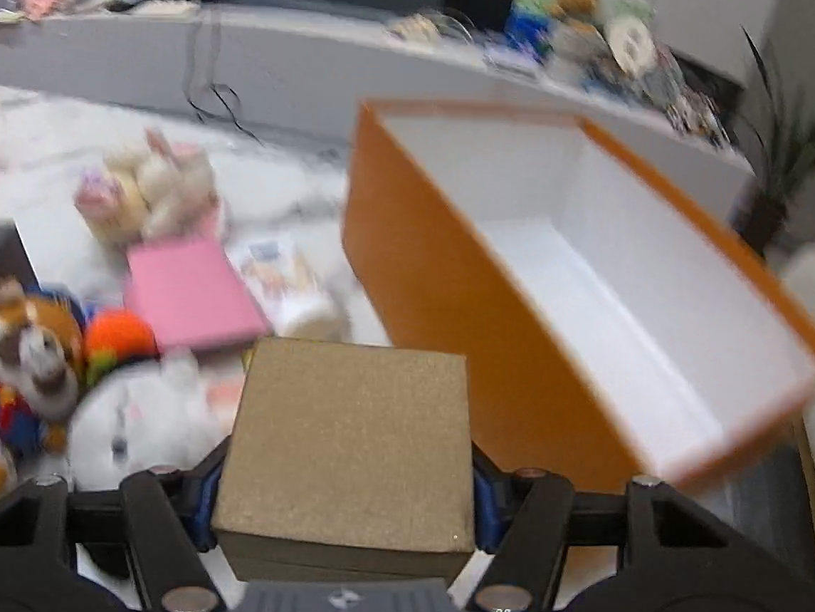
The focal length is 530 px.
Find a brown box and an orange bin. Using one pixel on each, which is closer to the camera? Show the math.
Brown box: at (347, 446), depth ≈ 10.8 cm
Orange bin: at (593, 296), depth ≈ 41.1 cm
Comparison: 10.8 < 41.1
Closer to the camera: brown box
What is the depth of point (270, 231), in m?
0.418
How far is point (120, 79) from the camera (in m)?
1.478
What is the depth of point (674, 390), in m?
0.342
